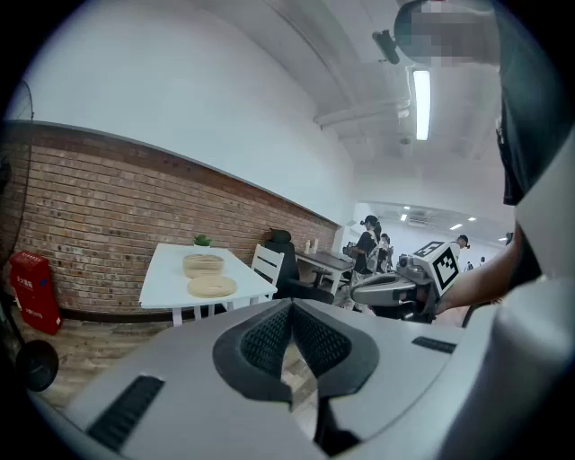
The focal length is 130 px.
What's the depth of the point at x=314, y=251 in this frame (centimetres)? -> Approximately 226.9 cm.
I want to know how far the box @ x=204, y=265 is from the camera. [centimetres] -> Estimated at 58.6 cm.
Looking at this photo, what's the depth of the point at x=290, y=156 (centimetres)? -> I'd estimate 151.7 cm.
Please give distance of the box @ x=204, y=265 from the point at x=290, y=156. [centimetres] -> About 147.8 cm apart.
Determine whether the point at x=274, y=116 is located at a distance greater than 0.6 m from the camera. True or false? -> true
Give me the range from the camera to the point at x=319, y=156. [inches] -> It's about 75.7 in away.
